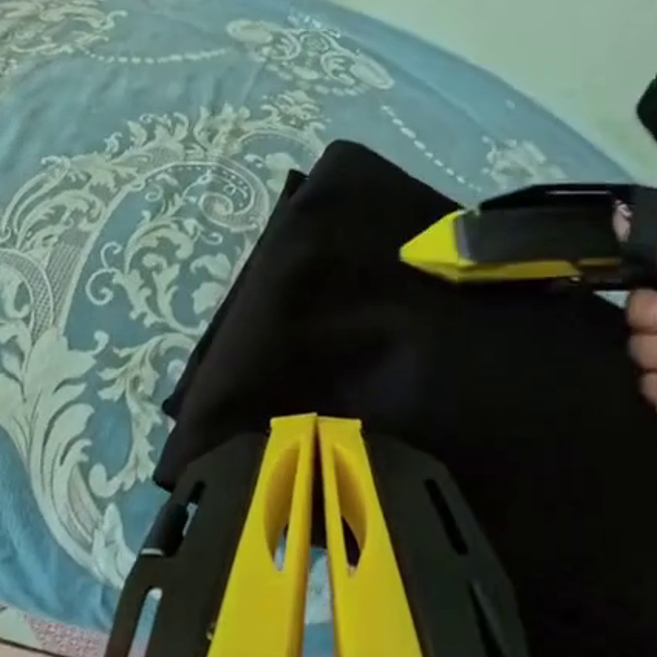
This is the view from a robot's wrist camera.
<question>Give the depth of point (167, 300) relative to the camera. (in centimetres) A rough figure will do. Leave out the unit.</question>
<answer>32</answer>
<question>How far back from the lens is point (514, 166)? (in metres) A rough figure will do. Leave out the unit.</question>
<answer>0.71</answer>
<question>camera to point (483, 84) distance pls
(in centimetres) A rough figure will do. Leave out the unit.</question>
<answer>93</answer>
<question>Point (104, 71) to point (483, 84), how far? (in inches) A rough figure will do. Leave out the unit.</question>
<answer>32</answer>
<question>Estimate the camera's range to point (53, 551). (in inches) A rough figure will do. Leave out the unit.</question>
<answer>8</answer>
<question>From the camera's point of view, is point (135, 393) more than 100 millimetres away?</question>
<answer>yes</answer>
